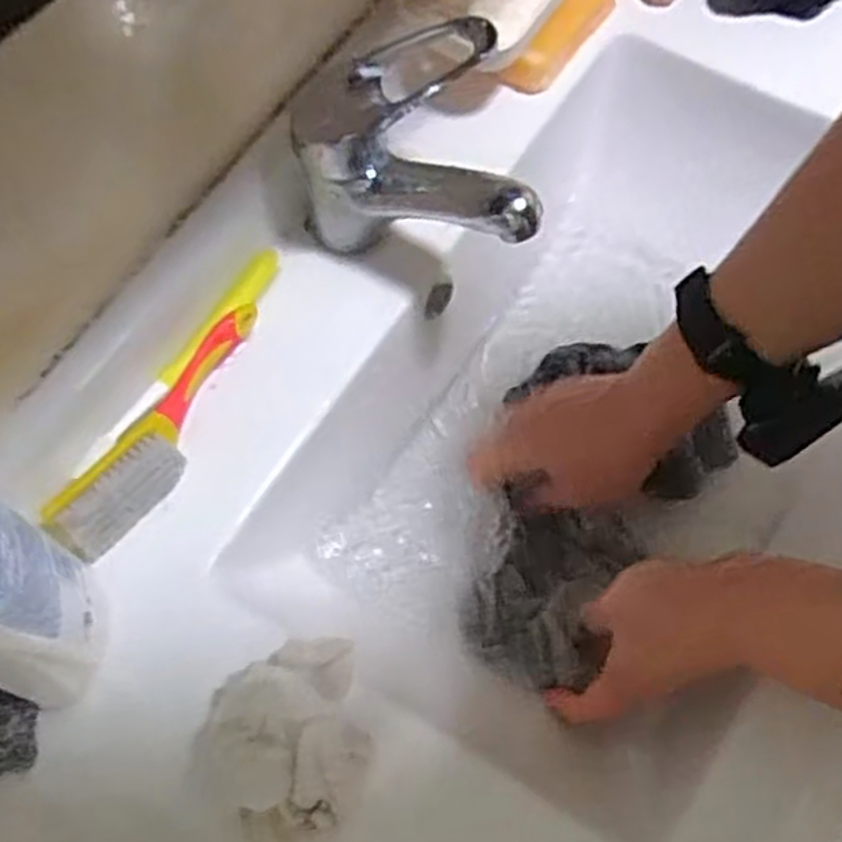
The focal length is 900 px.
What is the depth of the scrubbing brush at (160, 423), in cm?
51.2
